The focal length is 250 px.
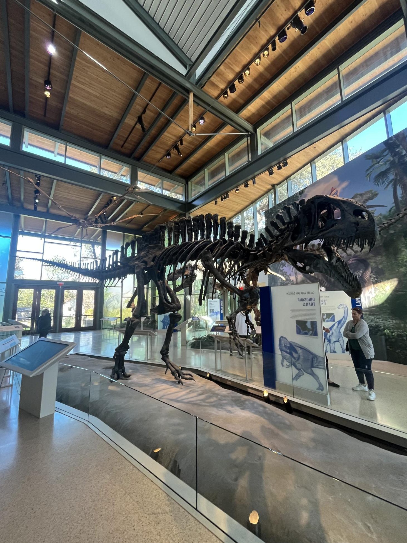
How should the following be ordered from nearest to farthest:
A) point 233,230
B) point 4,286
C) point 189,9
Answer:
1. point 233,230
2. point 189,9
3. point 4,286

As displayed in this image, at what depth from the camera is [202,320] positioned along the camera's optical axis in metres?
9.71

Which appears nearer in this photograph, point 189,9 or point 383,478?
point 383,478

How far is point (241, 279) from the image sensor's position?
509 cm

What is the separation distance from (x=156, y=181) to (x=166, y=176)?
0.57m

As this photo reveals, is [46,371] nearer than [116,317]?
Yes

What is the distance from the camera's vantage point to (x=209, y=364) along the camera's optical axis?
6.05m

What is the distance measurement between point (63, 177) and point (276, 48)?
8089 millimetres

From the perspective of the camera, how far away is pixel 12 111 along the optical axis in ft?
27.7

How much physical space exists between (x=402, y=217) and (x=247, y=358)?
4023mm

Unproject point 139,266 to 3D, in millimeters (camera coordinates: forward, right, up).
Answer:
(5521, -1410, 104)

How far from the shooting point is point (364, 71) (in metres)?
6.48

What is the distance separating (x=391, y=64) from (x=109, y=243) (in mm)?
13997

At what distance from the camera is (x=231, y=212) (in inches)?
530

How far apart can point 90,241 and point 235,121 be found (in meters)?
9.96

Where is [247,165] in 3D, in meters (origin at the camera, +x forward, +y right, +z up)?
(9.53, 1.66, 4.03)

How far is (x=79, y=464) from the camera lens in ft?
7.54

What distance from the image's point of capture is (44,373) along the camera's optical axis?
3176 mm

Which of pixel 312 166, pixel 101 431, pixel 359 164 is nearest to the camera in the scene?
pixel 101 431

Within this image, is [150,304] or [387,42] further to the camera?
[150,304]

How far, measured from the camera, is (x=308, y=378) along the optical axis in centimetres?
394

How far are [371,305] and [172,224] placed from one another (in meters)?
5.63

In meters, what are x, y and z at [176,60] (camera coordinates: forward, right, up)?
(7.37, -0.80, 6.21)
